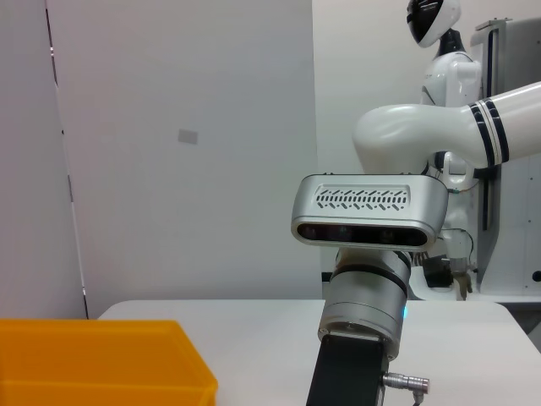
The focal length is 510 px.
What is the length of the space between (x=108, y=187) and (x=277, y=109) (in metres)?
0.30

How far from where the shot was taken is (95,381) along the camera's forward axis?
48.0 centimetres

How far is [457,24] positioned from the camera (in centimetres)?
248.1

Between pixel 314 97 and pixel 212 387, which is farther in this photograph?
pixel 314 97

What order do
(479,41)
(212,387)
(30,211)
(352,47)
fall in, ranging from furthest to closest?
(352,47), (479,41), (30,211), (212,387)

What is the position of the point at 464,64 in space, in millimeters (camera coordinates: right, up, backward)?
(690, 485, -1794)

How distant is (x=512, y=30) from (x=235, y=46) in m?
1.46

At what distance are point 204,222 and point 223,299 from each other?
0.427 feet

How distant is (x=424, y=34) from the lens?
1982 mm

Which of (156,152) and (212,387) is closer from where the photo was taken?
(212,387)

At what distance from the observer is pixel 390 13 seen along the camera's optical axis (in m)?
2.52

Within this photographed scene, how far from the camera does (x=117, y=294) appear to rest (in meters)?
0.89

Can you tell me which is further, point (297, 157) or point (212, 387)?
point (297, 157)

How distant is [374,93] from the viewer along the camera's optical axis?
2.63 m

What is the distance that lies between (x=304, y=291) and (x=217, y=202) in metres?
0.21

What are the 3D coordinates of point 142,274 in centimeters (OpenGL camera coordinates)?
(-20.7, -11.8, -87.3)

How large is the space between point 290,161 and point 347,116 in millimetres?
1954

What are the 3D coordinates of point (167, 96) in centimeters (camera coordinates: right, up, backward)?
(-15.1, 17.0, -80.3)

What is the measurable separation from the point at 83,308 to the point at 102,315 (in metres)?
0.10

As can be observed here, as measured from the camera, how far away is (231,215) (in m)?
0.84

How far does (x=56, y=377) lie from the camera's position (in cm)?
48.7

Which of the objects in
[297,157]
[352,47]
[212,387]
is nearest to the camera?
[212,387]

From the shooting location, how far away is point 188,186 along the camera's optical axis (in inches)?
32.77
